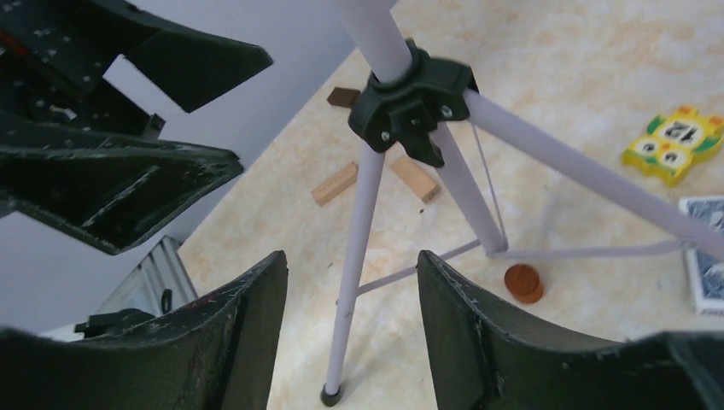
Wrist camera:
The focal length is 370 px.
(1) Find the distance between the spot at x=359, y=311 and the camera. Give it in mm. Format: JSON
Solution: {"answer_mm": 416}
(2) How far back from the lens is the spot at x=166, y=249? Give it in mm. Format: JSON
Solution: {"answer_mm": 673}
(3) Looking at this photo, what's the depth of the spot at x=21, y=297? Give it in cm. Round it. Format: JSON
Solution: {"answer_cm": 59}
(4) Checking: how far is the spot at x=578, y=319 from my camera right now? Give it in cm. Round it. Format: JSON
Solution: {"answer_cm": 31}
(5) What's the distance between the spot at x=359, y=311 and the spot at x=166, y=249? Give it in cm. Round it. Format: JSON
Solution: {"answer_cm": 44}
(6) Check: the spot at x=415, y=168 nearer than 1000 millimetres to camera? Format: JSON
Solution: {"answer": true}
